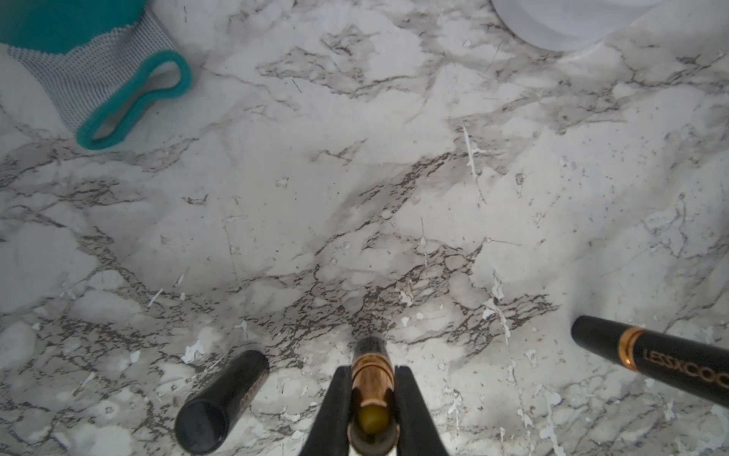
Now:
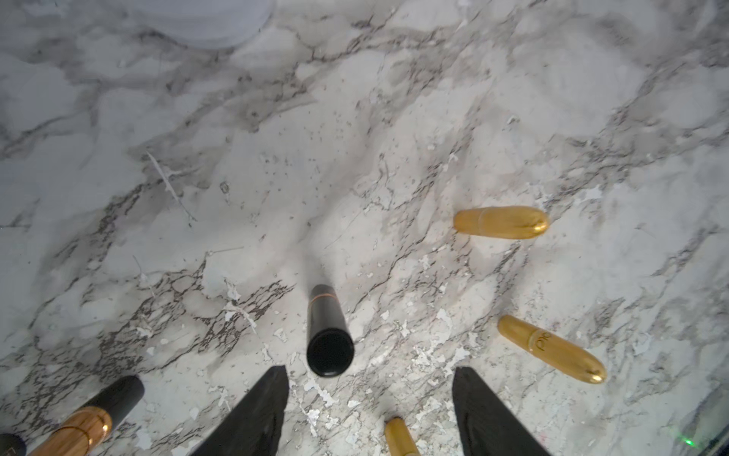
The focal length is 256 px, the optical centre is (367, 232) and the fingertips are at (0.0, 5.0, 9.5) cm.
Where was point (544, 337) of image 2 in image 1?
out of view
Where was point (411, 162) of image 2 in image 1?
[713, 212]
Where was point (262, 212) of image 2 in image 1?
[547, 215]
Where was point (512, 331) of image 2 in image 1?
out of view
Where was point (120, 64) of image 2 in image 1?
[465, 44]
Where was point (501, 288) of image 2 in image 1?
out of view
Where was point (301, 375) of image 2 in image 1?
[540, 415]
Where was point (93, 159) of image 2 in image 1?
[418, 118]
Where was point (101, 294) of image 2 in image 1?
[382, 244]
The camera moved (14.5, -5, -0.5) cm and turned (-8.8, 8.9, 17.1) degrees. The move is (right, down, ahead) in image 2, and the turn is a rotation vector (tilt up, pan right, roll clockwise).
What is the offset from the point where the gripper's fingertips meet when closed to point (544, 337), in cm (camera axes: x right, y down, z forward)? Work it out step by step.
Match in image 1: out of view, so can't triangulate
Depth by eye ≈ 17.6 cm
Right of the camera ≈ 12.2 cm
Down from the camera ≈ 6.8 cm
From the fingertips = (right, down, depth) - fingertips = (12.2, 6.8, 17.6) - (0.0, 5.0, 9.5) = (12.2, 1.8, 8.1) cm
Between the fingers? no
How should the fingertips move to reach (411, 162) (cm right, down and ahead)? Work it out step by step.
Match in image 1: (713, 212)
Lens distortion: small
Corrected for the turn = (713, 212) rotated by (8.8, -8.9, -17.1) degrees = (610, 94)
Shift in x = 610 - 411 = 199 px
Pixels from centre = 610 - 367 = 243 px
Depth = (focal length · move right - pixels from centre · move ahead) / shift = (256 · 14.5 - 243 · (-0.5)) / 199 = (3712 - (-121.5)) / 199 = 3833.5 / 199 = 19.3 cm
Right of the camera ≈ 3.3 cm
Down from the camera ≈ -4.9 cm
From the fingertips = (right, down, depth) - fingertips = (3.3, -4.9, 19.3) - (0.0, 5.0, 9.5) = (3.3, -9.9, 9.8) cm
Between the fingers? no
